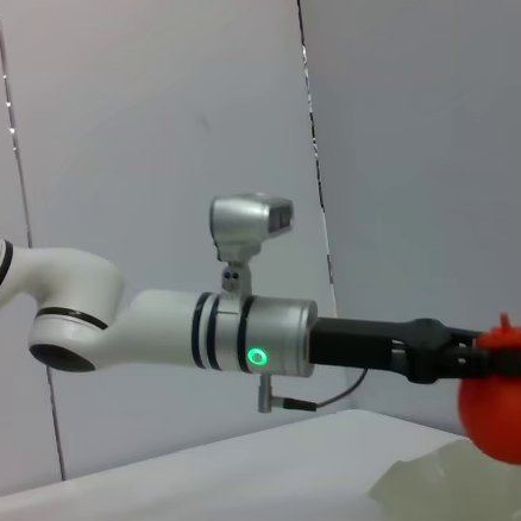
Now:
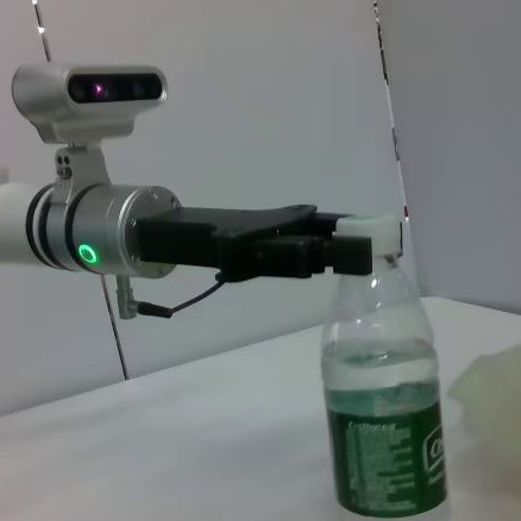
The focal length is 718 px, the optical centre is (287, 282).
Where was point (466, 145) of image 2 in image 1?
[390, 274]
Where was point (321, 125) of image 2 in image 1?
[263, 247]
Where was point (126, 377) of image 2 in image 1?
[65, 476]
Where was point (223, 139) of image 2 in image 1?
[173, 255]
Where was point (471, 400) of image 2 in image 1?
[388, 499]
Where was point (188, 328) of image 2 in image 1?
[127, 430]
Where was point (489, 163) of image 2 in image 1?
[409, 291]
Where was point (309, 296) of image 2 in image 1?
[245, 403]
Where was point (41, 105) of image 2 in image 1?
moved
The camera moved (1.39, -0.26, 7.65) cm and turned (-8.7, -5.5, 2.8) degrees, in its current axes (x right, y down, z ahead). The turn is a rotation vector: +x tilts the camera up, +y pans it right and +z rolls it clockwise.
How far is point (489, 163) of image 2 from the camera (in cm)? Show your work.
In image 1: (409, 291)
Lens distortion: small
Corrected for the turn = (409, 291) rotated by (8.7, 5.5, -2.8) degrees = (481, 172)
Shift in y = 172 - 163 = 9 px, too small to triangulate
Depth by eye ≈ 79.1 cm
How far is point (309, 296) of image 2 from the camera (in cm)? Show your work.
In image 1: (245, 403)
Lens distortion: small
Corrected for the turn = (245, 403) rotated by (8.7, 5.5, -2.8) degrees = (317, 293)
Shift in x = 317 - 309 = 8 px, too small to triangulate
Depth by eye ≈ 91.5 cm
